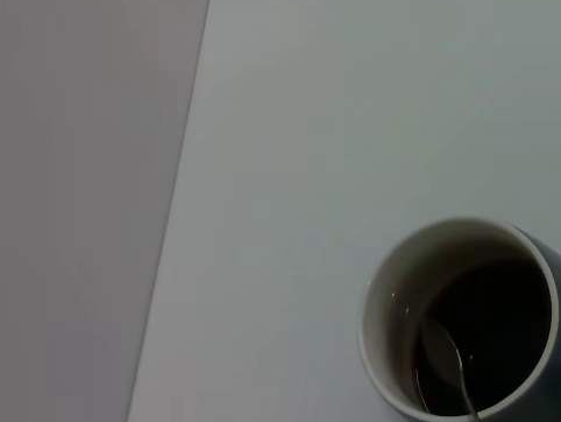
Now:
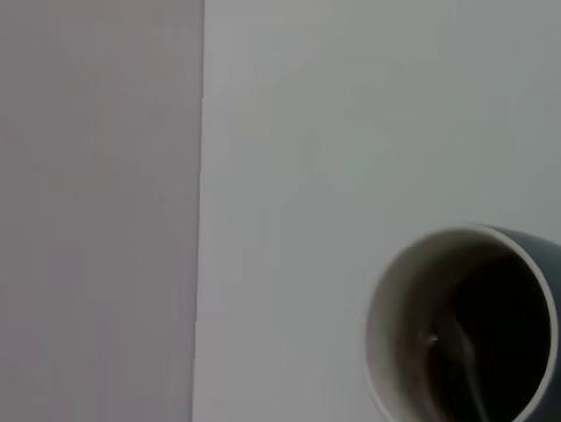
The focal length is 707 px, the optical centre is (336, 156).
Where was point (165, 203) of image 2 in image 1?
[145, 157]
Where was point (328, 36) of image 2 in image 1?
[327, 29]
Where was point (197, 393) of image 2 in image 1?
[143, 340]
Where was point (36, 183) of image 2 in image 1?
[31, 108]
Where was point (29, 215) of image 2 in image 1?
[19, 135]
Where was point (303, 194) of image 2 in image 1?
[279, 166]
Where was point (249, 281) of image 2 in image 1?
[213, 241]
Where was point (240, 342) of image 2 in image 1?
[194, 296]
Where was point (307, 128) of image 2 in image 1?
[293, 108]
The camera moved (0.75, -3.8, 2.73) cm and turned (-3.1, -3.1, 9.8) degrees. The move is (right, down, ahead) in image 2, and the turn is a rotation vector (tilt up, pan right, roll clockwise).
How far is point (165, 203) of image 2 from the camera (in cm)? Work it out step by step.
Match in image 1: (145, 157)
Lens distortion: small
Without the rotation = (145, 157) rotated by (3.1, 3.1, -9.8) degrees = (185, 148)
Shift in y = 148 - 203 = -55 px
Pixels from centre = 148 - 156 = -8 px
Depth = (focal length * move down - pixels from centre * move ahead) / shift = (707 * (-3.8) - (-8) * 2.73) / (-55) = (-2686.6 - (-21.84)) / (-55) = -2664.76 / (-55) = 48.5 cm
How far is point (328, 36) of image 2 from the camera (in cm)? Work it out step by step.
Match in image 1: (327, 29)
Lens distortion: small
Without the rotation = (327, 29) rotated by (3.1, 3.1, -9.8) degrees = (340, -11)
Shift in y = -11 - 36 = -47 px
Pixels from centre = -11 - 156 = -167 px
Depth = (focal length * move down - pixels from centre * move ahead) / shift = (707 * (-3.8) - (-167) * 2.73) / (-47) = (-2686.6 - (-455.91)) / (-47) = -2230.69 / (-47) = 47.5 cm
